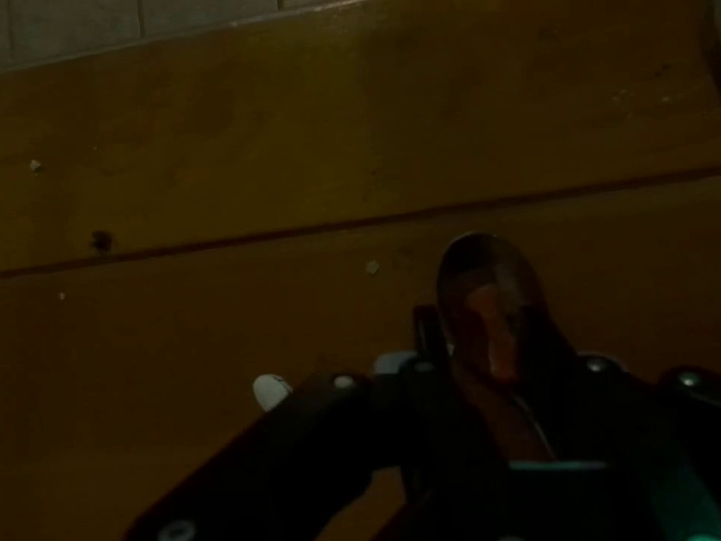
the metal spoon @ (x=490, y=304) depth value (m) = 0.175
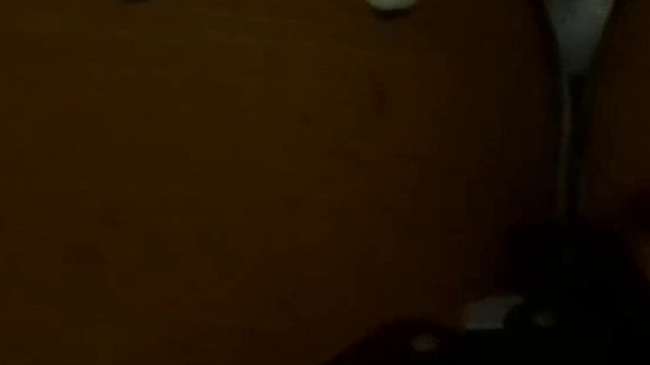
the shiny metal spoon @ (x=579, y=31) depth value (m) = 0.146
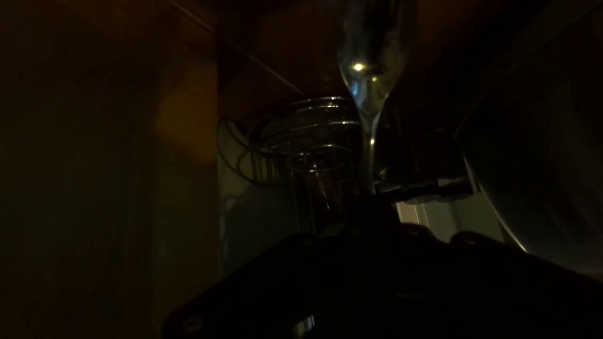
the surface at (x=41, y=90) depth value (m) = 0.137
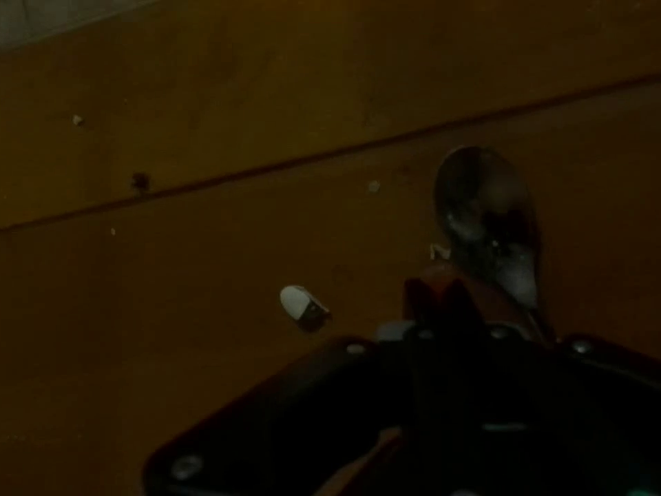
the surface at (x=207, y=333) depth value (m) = 0.227
